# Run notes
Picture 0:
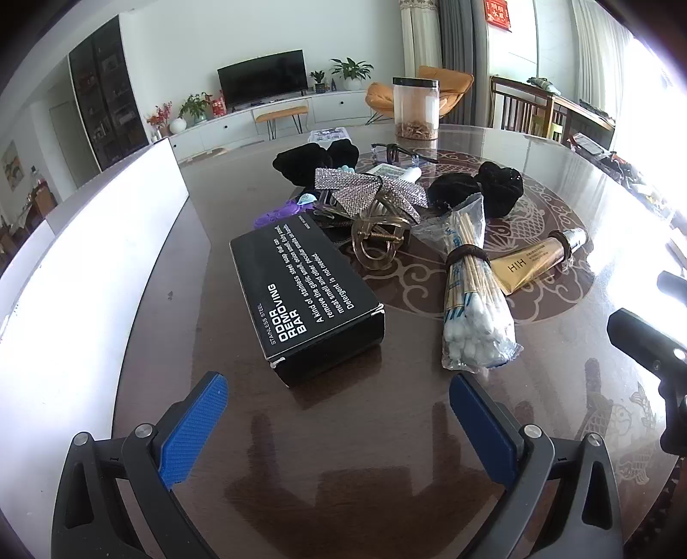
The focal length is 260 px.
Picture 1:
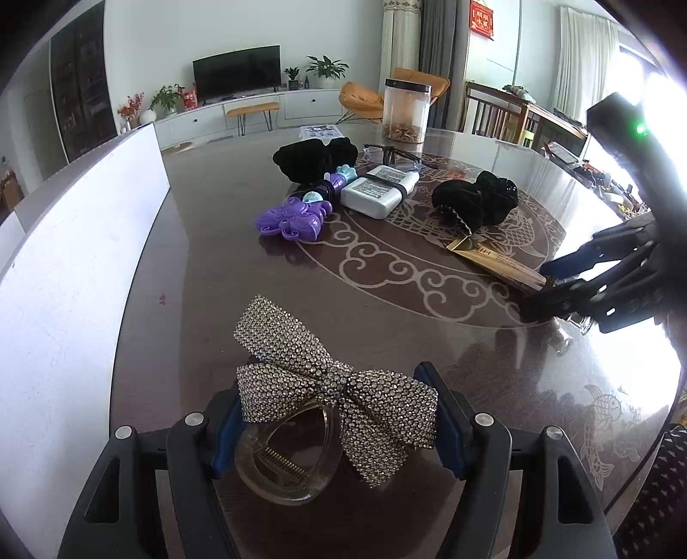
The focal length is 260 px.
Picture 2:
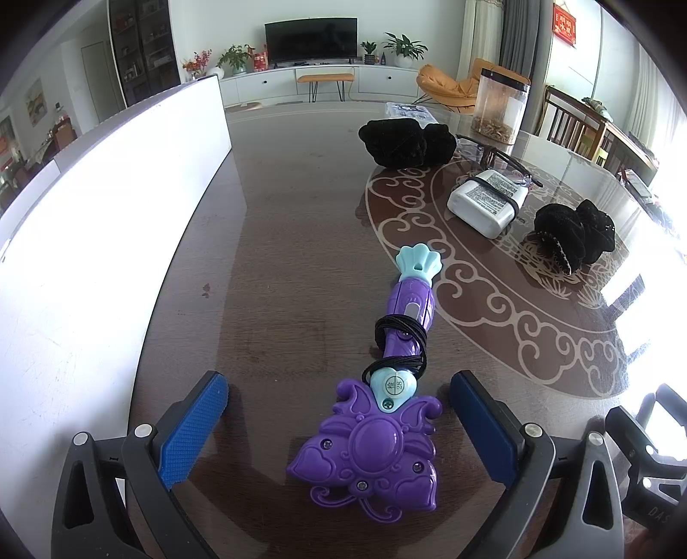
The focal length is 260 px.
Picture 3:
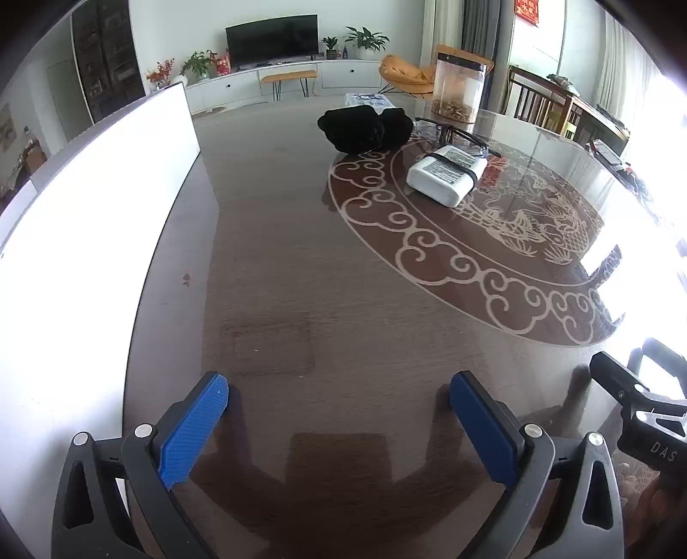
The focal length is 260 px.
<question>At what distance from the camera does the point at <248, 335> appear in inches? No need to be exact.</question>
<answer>5 in, roughly.</answer>
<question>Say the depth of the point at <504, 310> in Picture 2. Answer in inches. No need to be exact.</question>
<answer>Estimated at 5 in.</answer>
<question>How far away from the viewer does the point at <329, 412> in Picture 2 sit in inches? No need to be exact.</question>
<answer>The depth is 4 in.</answer>
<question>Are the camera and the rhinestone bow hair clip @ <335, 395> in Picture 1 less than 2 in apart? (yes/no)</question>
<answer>No</answer>
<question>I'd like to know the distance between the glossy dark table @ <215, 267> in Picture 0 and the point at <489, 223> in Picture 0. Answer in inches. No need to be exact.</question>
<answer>Somewhere around 10 in.</answer>
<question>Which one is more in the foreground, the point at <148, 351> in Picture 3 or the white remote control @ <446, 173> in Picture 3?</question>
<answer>Going with the point at <148, 351> in Picture 3.</answer>
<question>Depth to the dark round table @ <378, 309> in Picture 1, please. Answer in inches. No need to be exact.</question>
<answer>About 6 in.</answer>
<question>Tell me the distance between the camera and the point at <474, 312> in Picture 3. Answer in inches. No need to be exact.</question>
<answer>Its depth is about 5 in.</answer>
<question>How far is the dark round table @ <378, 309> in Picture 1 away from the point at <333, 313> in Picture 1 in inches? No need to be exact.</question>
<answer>I'd say 1 in.</answer>
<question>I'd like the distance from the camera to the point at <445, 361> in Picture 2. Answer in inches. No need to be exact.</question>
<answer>Maybe 5 in.</answer>
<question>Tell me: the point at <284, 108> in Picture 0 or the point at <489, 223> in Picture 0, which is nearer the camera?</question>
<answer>Closer: the point at <489, 223> in Picture 0</answer>
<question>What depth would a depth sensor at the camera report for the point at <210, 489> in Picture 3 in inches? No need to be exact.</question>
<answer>About 3 in.</answer>
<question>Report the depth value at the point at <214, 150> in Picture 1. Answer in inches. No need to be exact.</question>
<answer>Close to 15 in.</answer>
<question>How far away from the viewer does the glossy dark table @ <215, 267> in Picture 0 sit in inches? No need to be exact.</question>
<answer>Its depth is about 8 in.</answer>
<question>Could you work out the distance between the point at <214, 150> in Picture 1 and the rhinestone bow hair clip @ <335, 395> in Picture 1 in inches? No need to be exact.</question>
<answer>About 18 in, straight-line.</answer>
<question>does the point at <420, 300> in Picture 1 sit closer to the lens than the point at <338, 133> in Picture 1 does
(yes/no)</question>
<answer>Yes</answer>
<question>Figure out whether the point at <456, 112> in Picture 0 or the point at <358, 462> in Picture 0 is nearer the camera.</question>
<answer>the point at <358, 462> in Picture 0</answer>
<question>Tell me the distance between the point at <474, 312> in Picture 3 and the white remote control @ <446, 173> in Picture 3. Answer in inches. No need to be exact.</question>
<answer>The distance is about 5 in.</answer>
